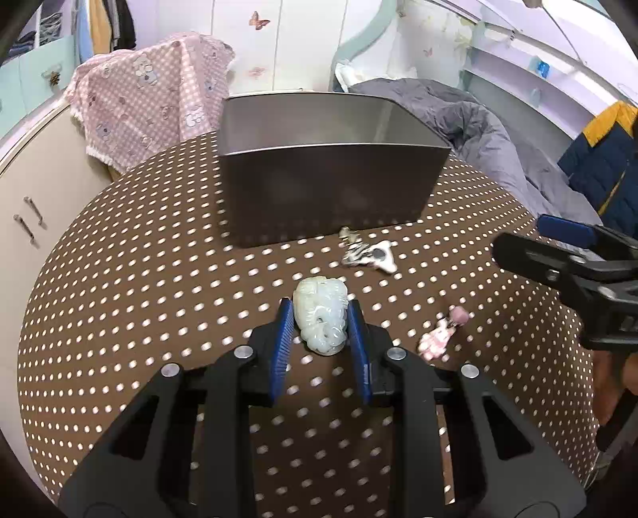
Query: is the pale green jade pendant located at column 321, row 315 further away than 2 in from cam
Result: yes
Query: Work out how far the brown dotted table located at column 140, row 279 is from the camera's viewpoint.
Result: 12.7 cm
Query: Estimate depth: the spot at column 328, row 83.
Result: 140.3 cm
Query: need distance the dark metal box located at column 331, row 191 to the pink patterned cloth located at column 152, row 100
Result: 87.9 cm
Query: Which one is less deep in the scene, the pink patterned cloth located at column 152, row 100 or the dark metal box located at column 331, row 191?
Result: the dark metal box
